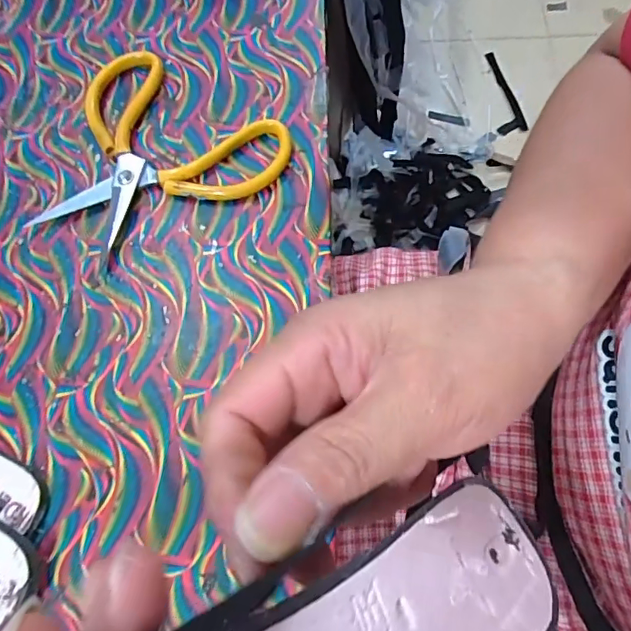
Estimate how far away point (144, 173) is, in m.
0.353
